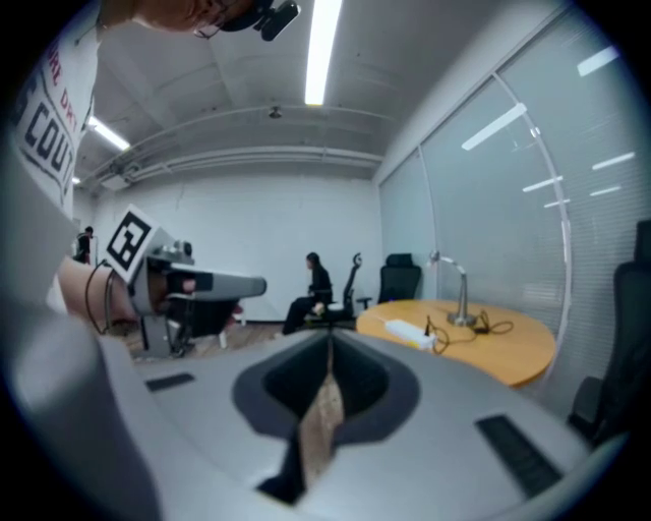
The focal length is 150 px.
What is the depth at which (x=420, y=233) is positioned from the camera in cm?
156.8

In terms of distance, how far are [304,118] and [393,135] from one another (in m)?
1.461

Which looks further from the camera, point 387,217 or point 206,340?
point 387,217

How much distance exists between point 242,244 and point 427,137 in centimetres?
295.0

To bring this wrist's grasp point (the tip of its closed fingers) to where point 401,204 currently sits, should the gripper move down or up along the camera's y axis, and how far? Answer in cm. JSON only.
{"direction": "up", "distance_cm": 75.7}

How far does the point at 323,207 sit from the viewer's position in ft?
8.385

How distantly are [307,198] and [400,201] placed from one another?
149.9 cm

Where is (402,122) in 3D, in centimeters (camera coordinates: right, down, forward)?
(99.1, -182.0, 157.1)

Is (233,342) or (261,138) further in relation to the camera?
(261,138)

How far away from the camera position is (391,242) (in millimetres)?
2211

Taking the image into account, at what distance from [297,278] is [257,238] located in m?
0.934

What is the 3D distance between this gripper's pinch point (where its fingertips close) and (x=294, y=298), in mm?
2449

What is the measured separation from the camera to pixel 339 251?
252.5 cm

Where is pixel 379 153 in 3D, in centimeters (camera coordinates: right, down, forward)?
(87.7, -179.3, 230.1)

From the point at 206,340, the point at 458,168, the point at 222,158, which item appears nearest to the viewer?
the point at 458,168

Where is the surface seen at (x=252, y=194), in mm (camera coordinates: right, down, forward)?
(-1349, -1075, 2417)

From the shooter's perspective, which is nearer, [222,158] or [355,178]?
[222,158]

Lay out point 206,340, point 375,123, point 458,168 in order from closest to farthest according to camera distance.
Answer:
point 458,168 → point 206,340 → point 375,123

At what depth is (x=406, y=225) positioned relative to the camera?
1816mm

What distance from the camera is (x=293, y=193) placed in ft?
8.239

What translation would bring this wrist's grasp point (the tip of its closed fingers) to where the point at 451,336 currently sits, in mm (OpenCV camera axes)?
(509, 279, 383)

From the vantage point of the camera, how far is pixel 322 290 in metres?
1.852

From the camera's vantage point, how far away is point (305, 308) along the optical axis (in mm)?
1924

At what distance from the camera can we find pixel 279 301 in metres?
2.366

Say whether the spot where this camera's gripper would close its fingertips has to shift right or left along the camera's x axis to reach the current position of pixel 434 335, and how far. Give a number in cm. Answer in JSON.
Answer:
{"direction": "right", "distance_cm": 41.2}

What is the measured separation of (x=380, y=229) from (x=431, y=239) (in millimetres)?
1170

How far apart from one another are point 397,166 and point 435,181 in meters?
0.794
